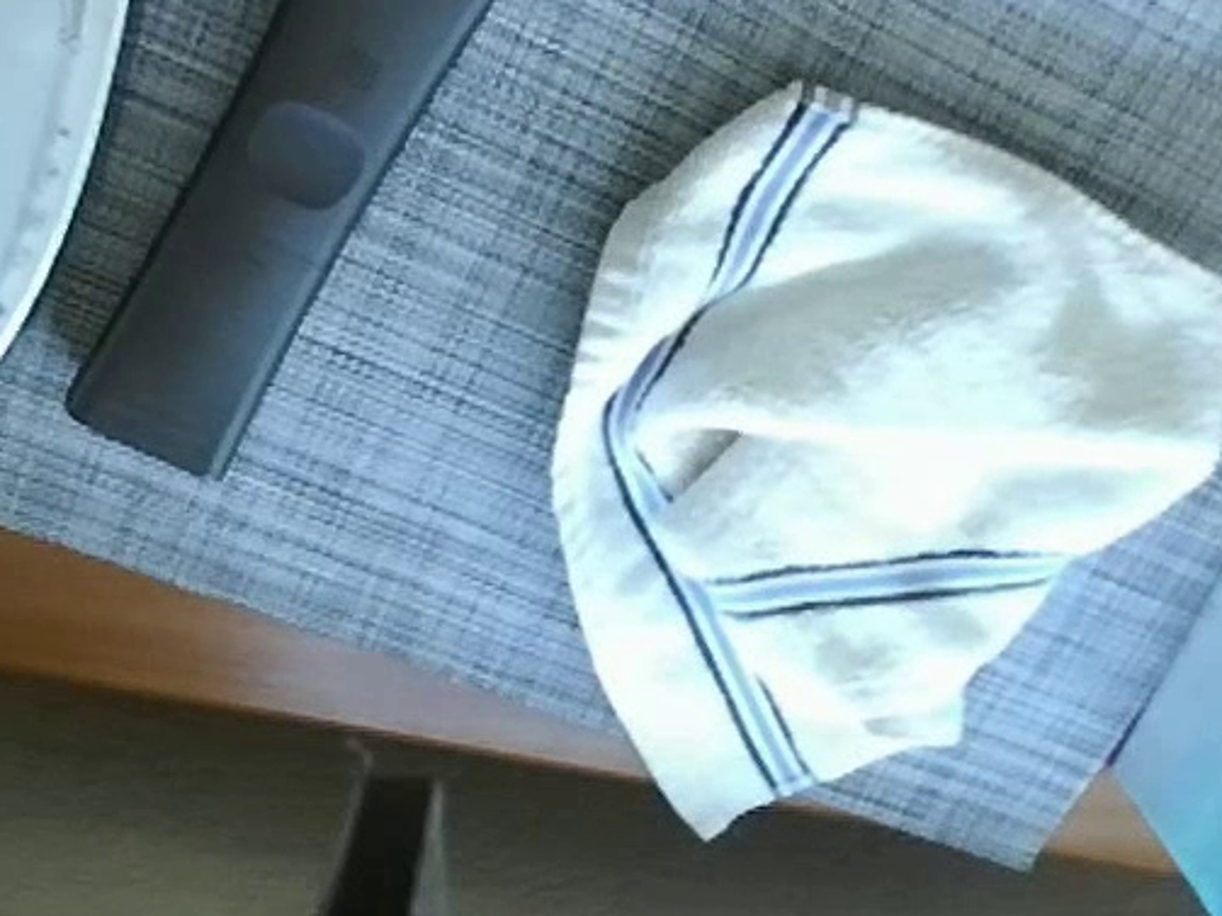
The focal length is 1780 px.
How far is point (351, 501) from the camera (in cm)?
58.5
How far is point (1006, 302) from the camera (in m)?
0.552
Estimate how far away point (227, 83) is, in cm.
51.0
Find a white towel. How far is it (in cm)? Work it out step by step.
Location: (907, 372)
Opposite edges: (600, 676), (1064, 186)
Apparent span = sqrt((1064 - 600)^2 + (676 - 186)^2) = 675 px
Actual span: about 21.7 cm
Distance from the camera = focal length * actual span / apparent span = 1780 * 21.7 / 675 = 57.2 cm
